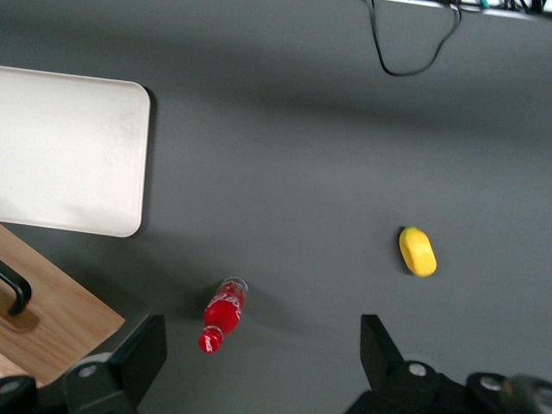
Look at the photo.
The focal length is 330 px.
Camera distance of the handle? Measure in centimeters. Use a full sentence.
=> The range from the camera to the handle is 33 cm.
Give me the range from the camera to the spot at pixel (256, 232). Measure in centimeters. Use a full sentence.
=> The camera is separated from the spot at pixel (256, 232) by 59 cm.
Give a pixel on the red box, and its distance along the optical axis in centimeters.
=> I can't find the red box in this picture.
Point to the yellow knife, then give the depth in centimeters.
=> I can't tell, because I don't see any yellow knife.
